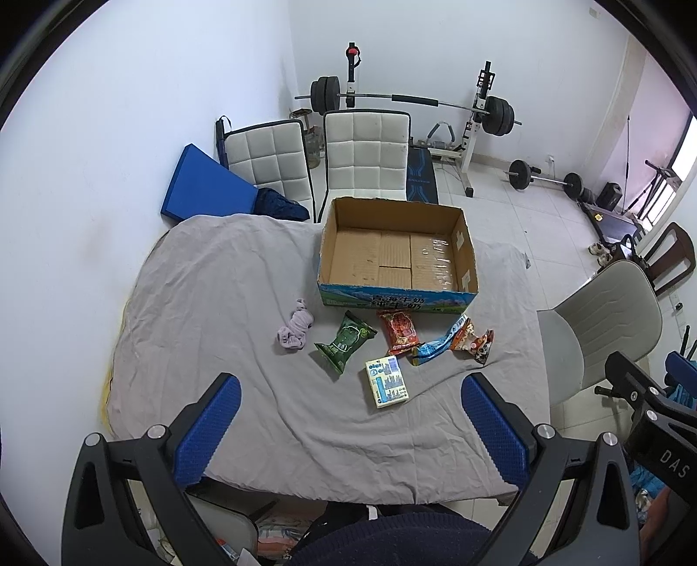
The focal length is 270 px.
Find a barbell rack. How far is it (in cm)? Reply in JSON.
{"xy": [414, 100], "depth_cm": 150.9}
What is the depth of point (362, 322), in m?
0.581
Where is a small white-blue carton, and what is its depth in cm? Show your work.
Pixel: (387, 381)
Edge pixels: (370, 386), (402, 377)
Span in pixels = √((402 - 370)² + (386 - 377)²) = 33 px
Actual span ≈ 6.4 cm
Depth = focal length · actual span / span in pixels = 270 · 6.4 / 33 = 52.4 cm
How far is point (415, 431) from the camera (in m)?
0.470
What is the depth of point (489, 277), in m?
0.648
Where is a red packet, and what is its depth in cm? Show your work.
Pixel: (399, 331)
Edge pixels: (395, 312), (404, 352)
Span in pixels = √((404 - 395)² + (352 - 312)²) = 41 px
Actual span ≈ 9.1 cm
Depth = focal length · actual span / span in pixels = 270 · 9.1 / 41 = 59.9 cm
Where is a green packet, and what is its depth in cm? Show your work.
Pixel: (344, 342)
Edge pixels: (328, 359), (362, 320)
Span in pixels = √((362 - 328)² + (359 - 320)²) = 52 px
Actual span ≈ 11.1 cm
Depth = focal length · actual span / span in pixels = 270 · 11.1 / 52 = 57.6 cm
